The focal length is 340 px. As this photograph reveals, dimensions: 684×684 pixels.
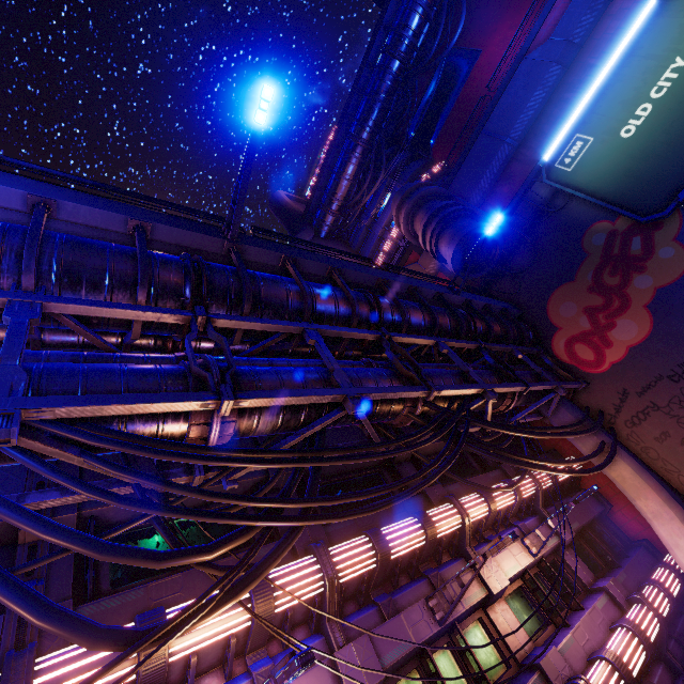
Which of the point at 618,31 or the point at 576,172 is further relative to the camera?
the point at 618,31

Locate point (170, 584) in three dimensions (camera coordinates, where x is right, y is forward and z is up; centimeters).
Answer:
(-329, 656, -464)

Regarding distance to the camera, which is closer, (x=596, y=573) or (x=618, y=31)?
(x=596, y=573)

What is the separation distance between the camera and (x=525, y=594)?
10.7m

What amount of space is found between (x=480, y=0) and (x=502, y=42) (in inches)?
245

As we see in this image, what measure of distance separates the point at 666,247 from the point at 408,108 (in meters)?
29.7

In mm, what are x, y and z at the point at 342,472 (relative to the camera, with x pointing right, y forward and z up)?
(17, 11148, -4268)

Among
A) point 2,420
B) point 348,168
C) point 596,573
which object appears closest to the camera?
point 2,420

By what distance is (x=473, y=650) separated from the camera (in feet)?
28.6

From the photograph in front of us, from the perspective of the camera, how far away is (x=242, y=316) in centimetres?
722

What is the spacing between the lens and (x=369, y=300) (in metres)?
9.95

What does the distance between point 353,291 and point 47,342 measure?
713cm

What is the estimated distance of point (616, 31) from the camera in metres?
16.6

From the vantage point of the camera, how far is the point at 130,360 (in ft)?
20.7

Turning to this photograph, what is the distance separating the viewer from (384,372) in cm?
850

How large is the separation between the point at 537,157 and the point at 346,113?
25413 mm

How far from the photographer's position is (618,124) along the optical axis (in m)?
14.1

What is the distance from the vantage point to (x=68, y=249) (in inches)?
228

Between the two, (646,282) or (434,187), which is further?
(434,187)

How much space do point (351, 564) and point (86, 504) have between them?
5.78 meters

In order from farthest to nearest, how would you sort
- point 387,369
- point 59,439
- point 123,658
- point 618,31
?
1. point 618,31
2. point 387,369
3. point 59,439
4. point 123,658

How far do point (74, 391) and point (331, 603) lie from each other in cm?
655

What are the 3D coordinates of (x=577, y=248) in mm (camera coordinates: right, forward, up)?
(10734, 15578, 4260)
